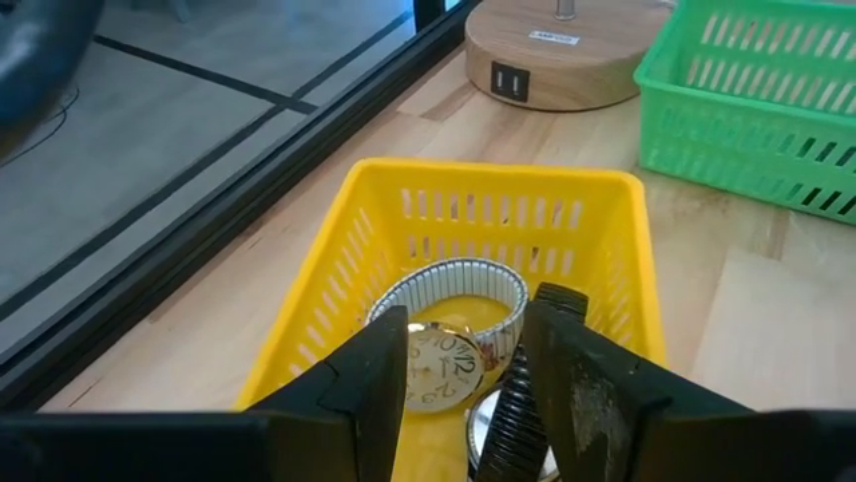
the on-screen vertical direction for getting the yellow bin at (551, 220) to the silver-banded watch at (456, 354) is down
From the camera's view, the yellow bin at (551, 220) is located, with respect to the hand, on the right.
